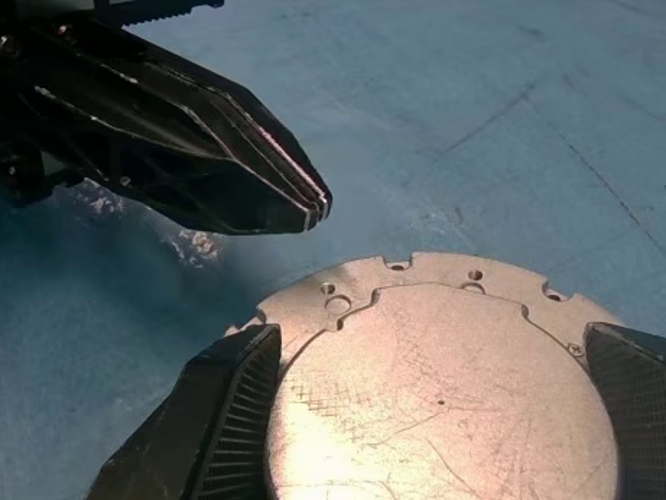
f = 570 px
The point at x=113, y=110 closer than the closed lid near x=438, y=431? no
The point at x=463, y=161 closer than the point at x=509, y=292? no
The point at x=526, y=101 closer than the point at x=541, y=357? no
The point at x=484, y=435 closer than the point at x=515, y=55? yes
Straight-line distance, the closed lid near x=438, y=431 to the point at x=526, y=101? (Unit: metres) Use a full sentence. A straight line from the closed lid near x=438, y=431 to the point at x=526, y=101 would be 0.174 meters long.
